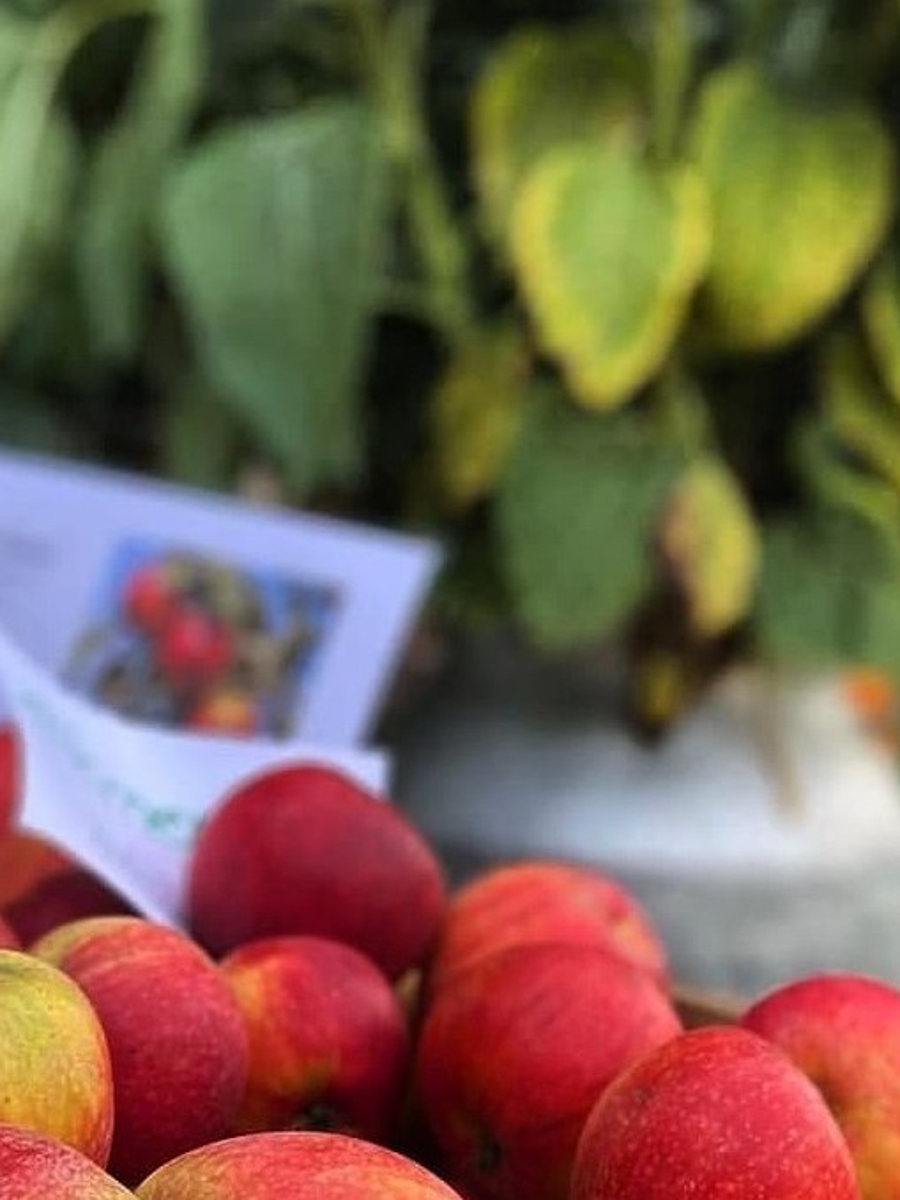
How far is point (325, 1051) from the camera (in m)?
0.78
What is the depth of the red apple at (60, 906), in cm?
87.4
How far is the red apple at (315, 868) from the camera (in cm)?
86.9
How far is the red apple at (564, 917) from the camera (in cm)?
89.4
